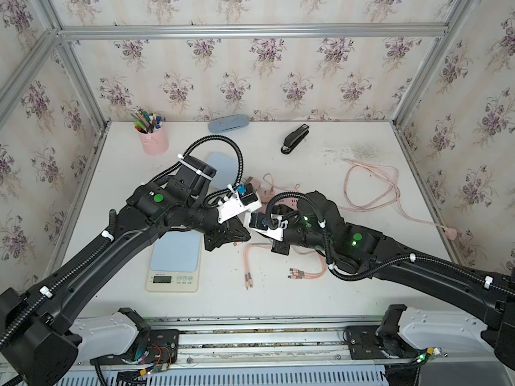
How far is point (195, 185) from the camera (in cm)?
57.6
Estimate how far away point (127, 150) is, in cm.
111.9
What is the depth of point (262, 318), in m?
0.81
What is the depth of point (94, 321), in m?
0.55
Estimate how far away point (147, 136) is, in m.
1.04
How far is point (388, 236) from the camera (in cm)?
55.3
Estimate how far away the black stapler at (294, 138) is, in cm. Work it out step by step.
Physical size ≈ 14.9 cm
Edges: (280, 151), (309, 125)
Size in the image = √((309 − 280)² + (151 − 125)²) = 39 px
Focal length ≈ 310 px
Distance = focal length × physical size ÷ size in the image = 310 × 14.9 ÷ 39 = 118.4 cm
